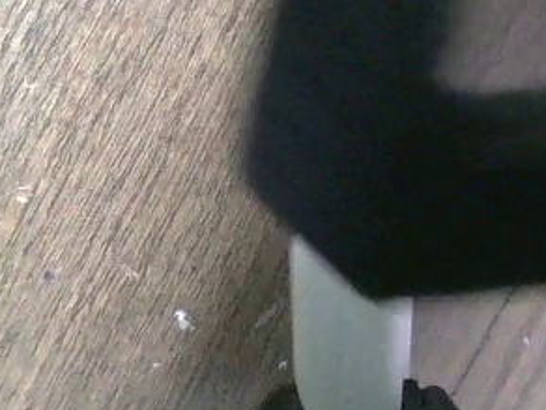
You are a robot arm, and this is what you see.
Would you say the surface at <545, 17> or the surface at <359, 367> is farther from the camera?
The surface at <545, 17>.
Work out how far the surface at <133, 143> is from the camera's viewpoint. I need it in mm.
The depth is 142 mm.
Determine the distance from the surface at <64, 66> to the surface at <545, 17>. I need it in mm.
roughly 107 mm
